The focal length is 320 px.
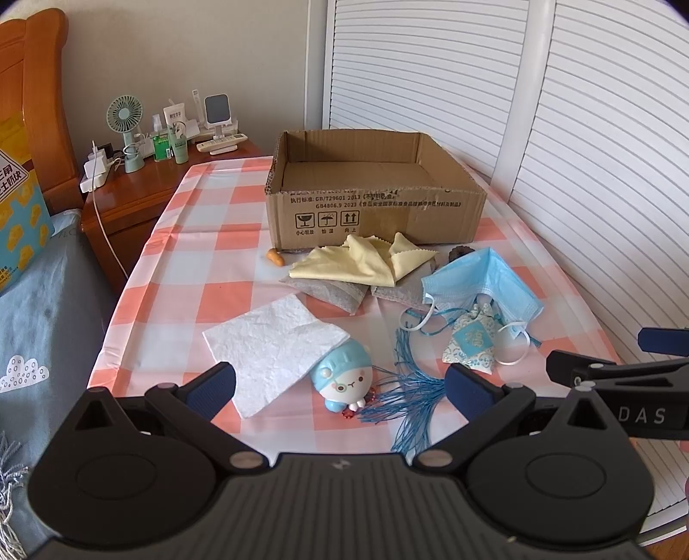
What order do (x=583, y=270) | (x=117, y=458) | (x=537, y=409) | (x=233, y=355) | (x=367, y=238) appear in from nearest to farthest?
(x=117, y=458) → (x=537, y=409) → (x=233, y=355) → (x=367, y=238) → (x=583, y=270)

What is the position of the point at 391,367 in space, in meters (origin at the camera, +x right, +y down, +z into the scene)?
(0.043, 0.067, 0.266)

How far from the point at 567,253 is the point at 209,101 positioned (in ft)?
2.911

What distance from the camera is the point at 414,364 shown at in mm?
267

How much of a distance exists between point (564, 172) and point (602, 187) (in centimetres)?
7.5

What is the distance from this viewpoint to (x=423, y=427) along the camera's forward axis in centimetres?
22.3

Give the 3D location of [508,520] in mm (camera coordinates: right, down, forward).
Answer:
(28, 39, 38)

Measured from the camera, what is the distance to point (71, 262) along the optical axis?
0.483 metres

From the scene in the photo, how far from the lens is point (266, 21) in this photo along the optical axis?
754mm

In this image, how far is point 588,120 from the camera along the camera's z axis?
1.089ft

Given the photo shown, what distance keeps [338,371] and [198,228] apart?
29.8 cm

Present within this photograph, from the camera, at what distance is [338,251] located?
34.8 cm

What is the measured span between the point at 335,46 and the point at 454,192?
0.891m

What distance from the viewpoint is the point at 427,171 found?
0.523 m

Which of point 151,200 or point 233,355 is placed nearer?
point 233,355

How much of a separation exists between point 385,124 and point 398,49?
0.757 feet

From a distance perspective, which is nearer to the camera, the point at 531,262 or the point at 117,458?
the point at 117,458

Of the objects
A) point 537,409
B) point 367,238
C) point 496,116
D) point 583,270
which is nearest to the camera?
point 537,409

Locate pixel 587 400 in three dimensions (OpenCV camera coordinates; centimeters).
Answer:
(7.3, 3.3, 7.0)

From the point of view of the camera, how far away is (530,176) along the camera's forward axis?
1.568ft

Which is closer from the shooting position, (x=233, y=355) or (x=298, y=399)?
(x=298, y=399)

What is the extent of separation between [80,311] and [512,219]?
79.0 centimetres

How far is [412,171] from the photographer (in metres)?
0.527
